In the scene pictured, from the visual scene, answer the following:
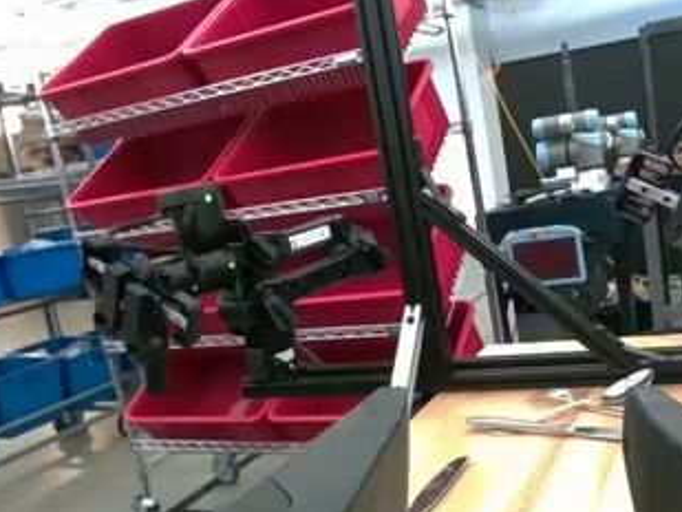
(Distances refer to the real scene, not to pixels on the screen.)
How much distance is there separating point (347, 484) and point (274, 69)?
6.356 feet

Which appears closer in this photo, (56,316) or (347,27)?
(347,27)

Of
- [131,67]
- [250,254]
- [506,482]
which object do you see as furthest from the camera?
[131,67]

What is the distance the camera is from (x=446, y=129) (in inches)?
82.08

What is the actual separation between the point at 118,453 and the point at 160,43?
79.71 inches

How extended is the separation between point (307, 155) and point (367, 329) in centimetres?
52.4

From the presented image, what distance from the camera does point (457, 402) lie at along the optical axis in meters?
0.782

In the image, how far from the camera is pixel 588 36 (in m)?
4.817

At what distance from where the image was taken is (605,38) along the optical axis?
4.761m

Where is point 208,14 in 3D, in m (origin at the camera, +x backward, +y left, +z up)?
(-2.167, 0.367, 0.692)

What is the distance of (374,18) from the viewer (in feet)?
2.619

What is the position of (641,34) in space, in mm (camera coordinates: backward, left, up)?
(-4430, -1936, 1435)

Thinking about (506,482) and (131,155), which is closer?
(506,482)

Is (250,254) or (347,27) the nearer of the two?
(250,254)

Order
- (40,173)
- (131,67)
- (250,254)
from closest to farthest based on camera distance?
(250,254) < (131,67) < (40,173)

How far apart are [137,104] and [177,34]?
0.240m

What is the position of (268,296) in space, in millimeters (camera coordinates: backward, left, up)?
(-939, 89, -53)

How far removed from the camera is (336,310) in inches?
75.30

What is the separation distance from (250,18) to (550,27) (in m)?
3.501

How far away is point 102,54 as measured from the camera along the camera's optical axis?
237.8cm

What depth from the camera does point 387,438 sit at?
0.278ft

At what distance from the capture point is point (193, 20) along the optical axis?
7.233 ft

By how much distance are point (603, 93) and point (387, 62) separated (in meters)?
4.226
